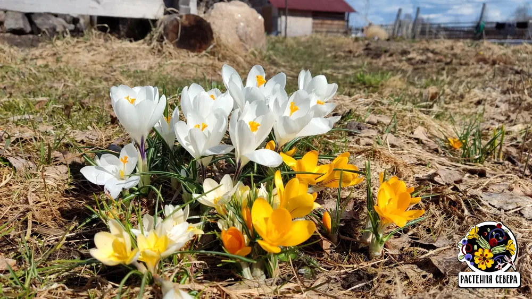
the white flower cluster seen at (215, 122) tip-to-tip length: 25 cm
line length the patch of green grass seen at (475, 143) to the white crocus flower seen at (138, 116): 53 cm
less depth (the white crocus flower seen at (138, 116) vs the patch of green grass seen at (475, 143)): the white crocus flower
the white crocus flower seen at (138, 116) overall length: 9 cm
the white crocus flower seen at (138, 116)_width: 4 cm
